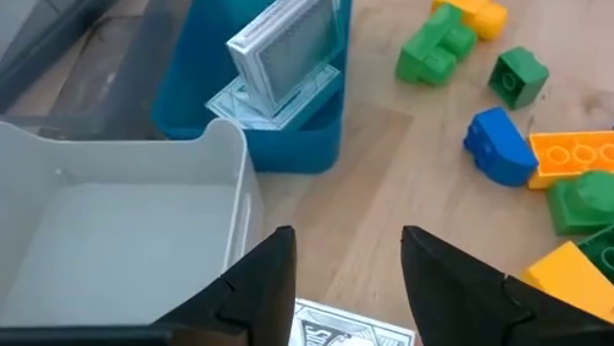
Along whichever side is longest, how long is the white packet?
0.09 m
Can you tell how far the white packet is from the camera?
0.28 m
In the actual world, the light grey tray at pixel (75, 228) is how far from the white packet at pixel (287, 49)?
0.21 m
